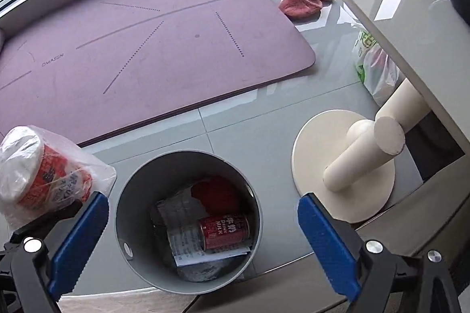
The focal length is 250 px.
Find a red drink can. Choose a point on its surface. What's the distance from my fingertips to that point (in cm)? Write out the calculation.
Where the fingertips would meet: pixel (204, 196), depth ~ 12.9 cm
Red drink can: pixel (223, 231), depth ~ 42.8 cm
Ahead = object depth - fingertip depth = 42.8 - 12.9 = 29.9 cm
Right of the fingertips ~ 3.8 cm
Down from the fingertips ~ 15.4 cm
Total distance = sqrt(ahead**2 + right**2 + down**2) = sqrt(29.9**2 + 3.8**2 + 15.4**2) = 33.8 cm
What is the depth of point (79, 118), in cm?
78.2
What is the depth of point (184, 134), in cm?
72.0
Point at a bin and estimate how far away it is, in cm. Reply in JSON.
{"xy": [131, 211], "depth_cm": 41.0}
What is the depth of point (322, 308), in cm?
15.3
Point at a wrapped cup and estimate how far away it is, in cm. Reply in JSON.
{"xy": [39, 179], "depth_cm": 11.0}
